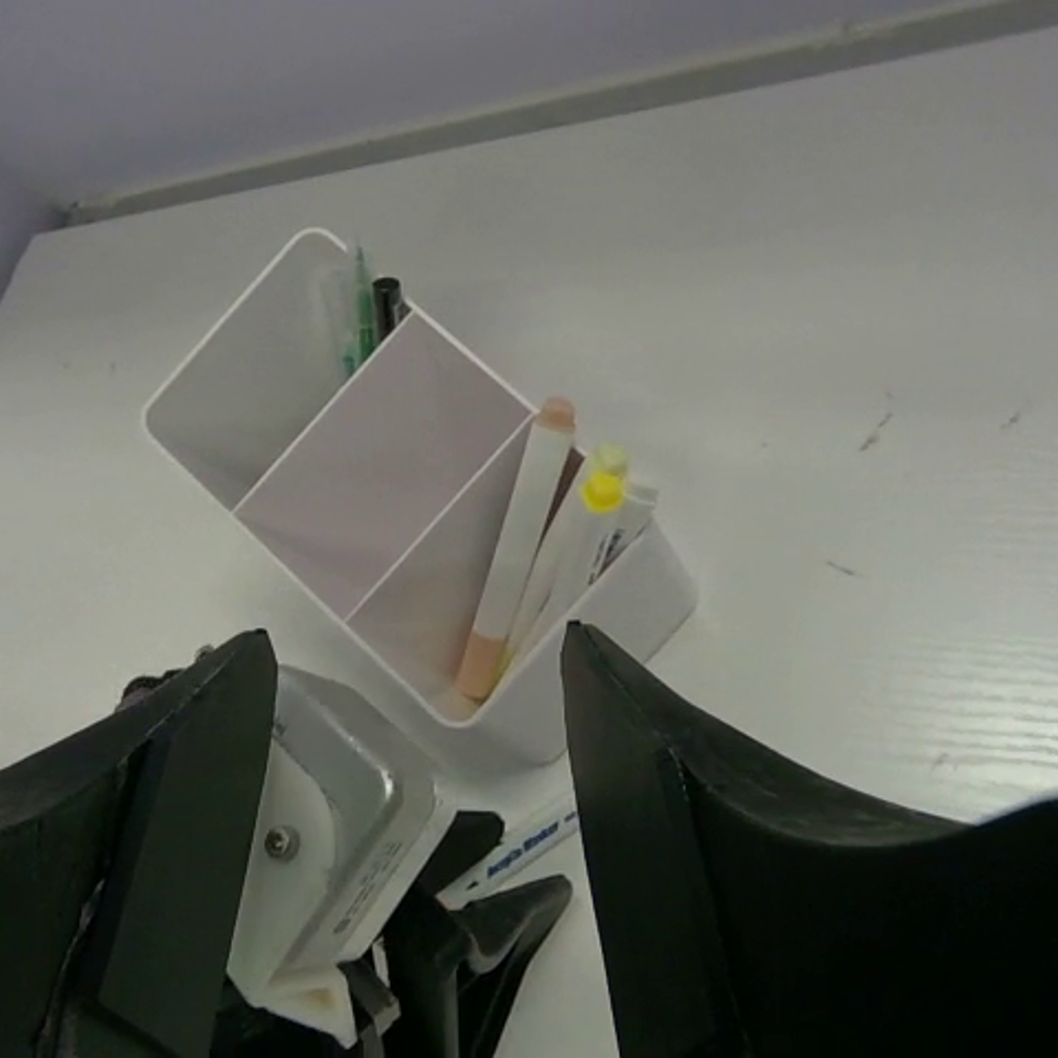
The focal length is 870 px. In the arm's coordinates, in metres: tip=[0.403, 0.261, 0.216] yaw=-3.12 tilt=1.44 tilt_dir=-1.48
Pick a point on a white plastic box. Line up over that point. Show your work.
White plastic box: at (371, 483)
Spot straight below the gripper: (697, 847)
Gap right in the image ~ -0.080 m
Gap up in the image ~ 0.125 m
Image right, in the arm's axes = (cos(yaw), sin(yaw)) = (cos(-3.12), sin(-3.12)) = (-1.000, -0.022)
Image up, in the arm's axes = (-sin(yaw), cos(yaw)) = (0.022, -1.000)
Move = gap right * image right + gap up * image up = -0.080 * (-1.000, -0.022) + 0.125 * (0.022, -1.000) = (0.083, -0.123) m
New position = tip + move = (0.403, 0.261) + (0.083, -0.123) = (0.486, 0.138) m
Length of the move = sqrt(0.083**2 + (-0.123)**2) = 0.148 m
Lined up to begin with (within 0.02 m)? 0.148 >= 0.02, so no
